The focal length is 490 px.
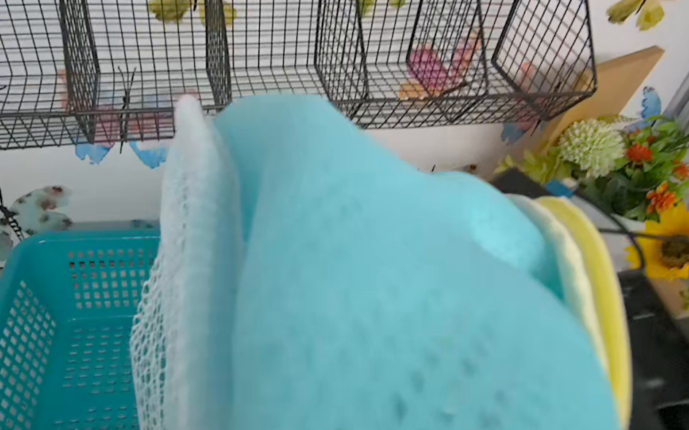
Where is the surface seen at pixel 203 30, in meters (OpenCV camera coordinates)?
(-0.148, -0.181, 0.487)

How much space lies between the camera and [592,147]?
56.2 centimetres

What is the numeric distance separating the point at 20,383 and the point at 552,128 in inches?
24.24

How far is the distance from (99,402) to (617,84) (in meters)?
0.653

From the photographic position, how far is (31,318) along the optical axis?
0.485 m

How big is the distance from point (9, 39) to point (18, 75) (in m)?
0.037

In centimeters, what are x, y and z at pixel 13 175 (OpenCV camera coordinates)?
(-38.1, -4.3, 52.2)

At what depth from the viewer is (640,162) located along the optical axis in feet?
1.843

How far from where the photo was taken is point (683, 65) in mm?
726

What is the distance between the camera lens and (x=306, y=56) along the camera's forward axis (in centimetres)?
53.4

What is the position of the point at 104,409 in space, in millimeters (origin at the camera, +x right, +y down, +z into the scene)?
(-248, 186, 496)

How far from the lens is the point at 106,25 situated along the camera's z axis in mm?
451

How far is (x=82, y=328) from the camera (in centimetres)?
54.6

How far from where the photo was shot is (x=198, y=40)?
1.615 ft

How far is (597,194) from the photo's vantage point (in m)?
0.578

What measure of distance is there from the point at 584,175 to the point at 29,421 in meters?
0.627

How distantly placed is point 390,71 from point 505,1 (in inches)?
5.63
